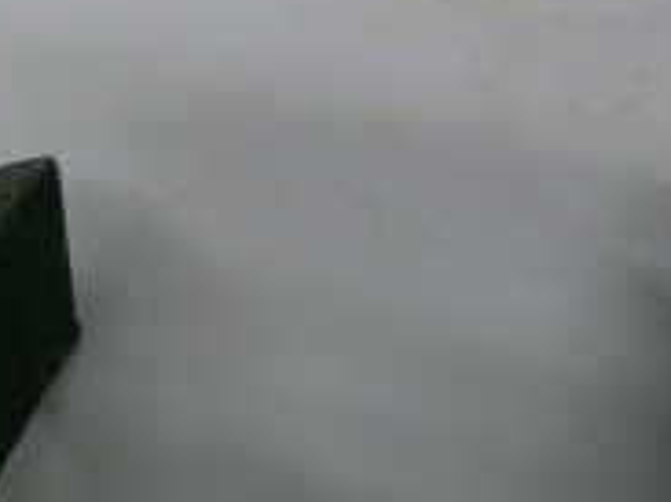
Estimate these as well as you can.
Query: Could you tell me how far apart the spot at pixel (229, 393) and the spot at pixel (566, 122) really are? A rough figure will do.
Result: Estimated: 64 millimetres.
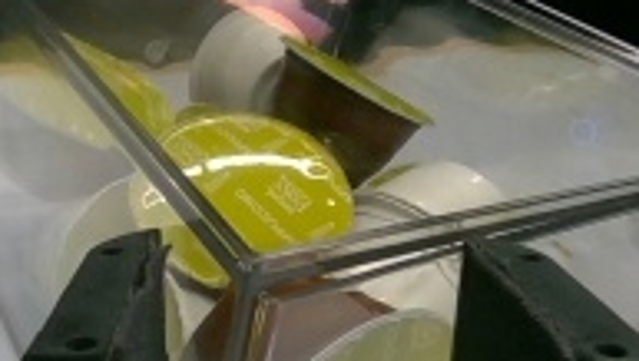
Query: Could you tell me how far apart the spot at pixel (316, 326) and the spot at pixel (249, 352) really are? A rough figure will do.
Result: Estimated: 10 millimetres.
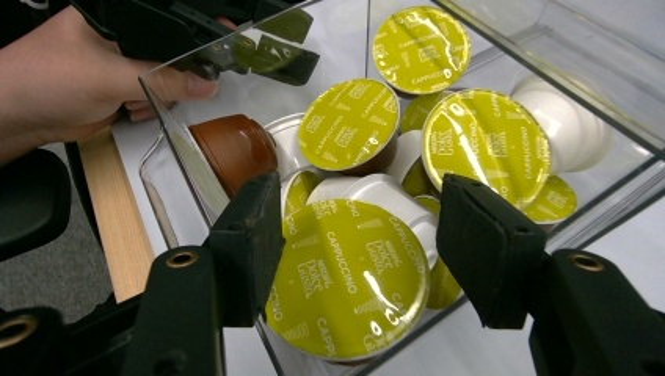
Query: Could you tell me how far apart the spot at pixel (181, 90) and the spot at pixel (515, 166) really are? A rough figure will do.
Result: Estimated: 145 millimetres.
